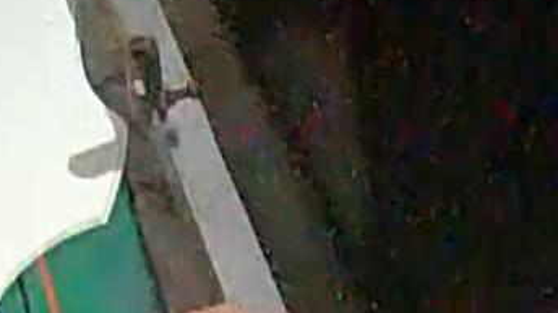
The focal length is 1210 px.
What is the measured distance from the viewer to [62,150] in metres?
0.734

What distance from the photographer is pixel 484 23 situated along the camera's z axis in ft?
2.901

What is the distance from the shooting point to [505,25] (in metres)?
0.881

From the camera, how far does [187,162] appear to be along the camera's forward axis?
753 mm

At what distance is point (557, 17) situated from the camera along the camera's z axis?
88.6 cm

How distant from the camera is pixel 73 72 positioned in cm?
77.3

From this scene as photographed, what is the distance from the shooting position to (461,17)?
89.1 centimetres

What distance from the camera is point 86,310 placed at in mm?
714

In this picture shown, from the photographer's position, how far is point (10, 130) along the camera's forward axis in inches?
29.15
